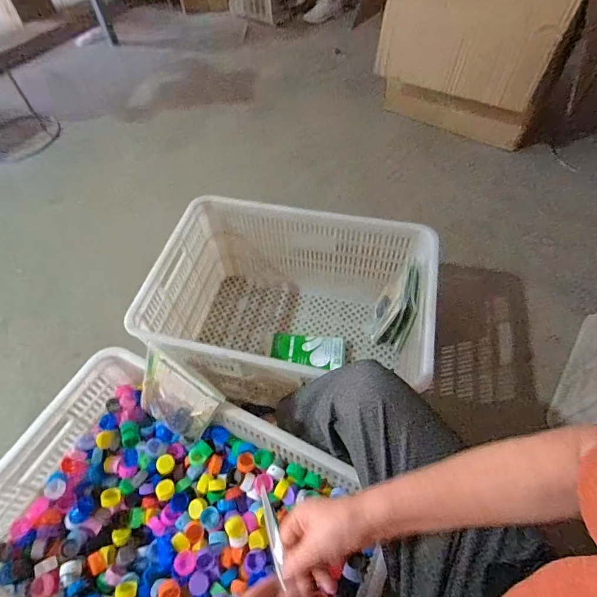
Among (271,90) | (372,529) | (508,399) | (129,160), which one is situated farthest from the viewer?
(271,90)

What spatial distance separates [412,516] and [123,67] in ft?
8.492

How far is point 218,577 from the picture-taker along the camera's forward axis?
0.636 meters

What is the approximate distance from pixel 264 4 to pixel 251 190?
5.312ft

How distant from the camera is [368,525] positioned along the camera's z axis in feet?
1.254

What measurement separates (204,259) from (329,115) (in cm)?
104.1

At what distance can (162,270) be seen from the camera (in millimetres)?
860

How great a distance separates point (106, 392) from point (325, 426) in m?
0.482

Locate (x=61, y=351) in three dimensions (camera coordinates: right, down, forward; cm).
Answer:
(-69.7, 15.5, 111.8)

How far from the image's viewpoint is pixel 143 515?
2.294 ft

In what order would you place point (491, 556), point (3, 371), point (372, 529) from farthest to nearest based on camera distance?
point (3, 371) > point (491, 556) > point (372, 529)

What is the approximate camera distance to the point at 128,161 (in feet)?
5.166

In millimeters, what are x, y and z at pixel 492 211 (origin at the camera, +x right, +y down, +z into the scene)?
(702, -315, 1376)

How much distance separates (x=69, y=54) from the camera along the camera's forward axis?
216.2 centimetres

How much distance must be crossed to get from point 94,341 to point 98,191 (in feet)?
2.092

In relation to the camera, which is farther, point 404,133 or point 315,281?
point 404,133

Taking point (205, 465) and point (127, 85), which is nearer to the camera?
point (205, 465)

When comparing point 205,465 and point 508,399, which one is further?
point 508,399

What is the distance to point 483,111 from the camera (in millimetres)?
1500

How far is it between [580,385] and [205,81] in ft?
6.886

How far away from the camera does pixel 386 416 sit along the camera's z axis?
49.3 centimetres

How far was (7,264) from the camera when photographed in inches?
49.84

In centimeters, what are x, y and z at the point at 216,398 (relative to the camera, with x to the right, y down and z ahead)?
(-13.6, 16.6, 63.0)
